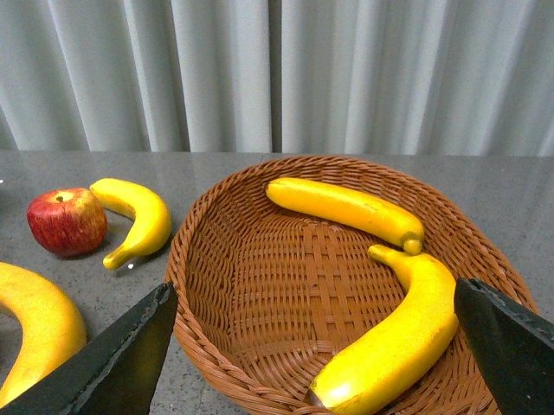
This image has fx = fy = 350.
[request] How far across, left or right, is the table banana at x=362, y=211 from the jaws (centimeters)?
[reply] 8.0cm right.
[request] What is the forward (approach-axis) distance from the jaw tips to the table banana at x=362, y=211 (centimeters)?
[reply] Roughly 23.9cm.
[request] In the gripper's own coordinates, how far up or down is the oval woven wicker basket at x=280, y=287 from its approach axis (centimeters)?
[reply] 14.6cm down.
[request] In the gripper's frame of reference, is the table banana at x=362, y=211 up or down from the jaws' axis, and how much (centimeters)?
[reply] 11.2cm down.
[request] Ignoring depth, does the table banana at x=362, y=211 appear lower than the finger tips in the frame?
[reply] No.
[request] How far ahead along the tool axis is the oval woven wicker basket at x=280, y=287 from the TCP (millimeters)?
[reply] Roughly 160mm.
